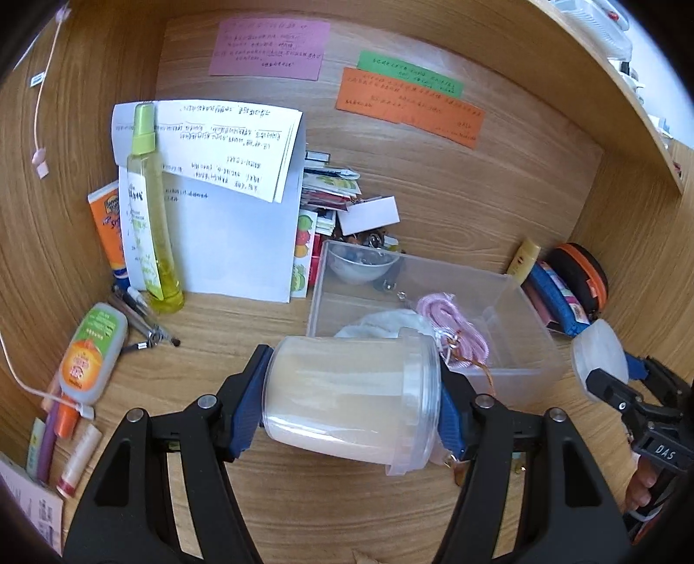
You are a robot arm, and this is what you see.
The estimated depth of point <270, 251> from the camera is 10.6 in.
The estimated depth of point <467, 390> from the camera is 3.1 in.
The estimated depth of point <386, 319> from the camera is 10.0 in.
